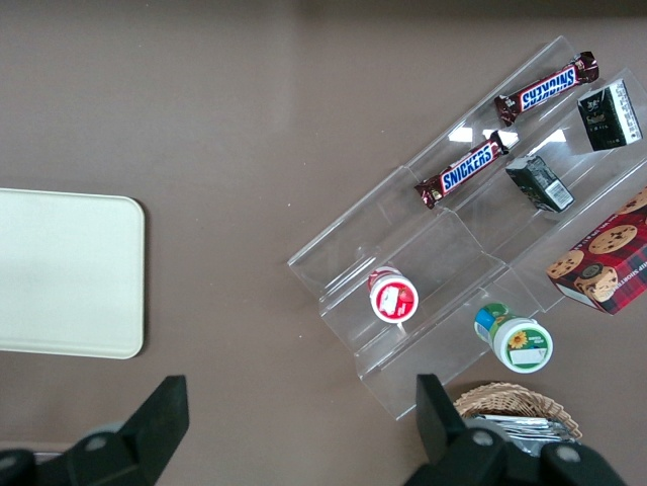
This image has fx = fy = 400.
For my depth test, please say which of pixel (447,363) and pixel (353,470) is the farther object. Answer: pixel (353,470)
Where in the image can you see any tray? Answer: (71,273)
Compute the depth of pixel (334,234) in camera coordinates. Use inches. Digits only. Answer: 23.6
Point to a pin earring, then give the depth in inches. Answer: Not visible.
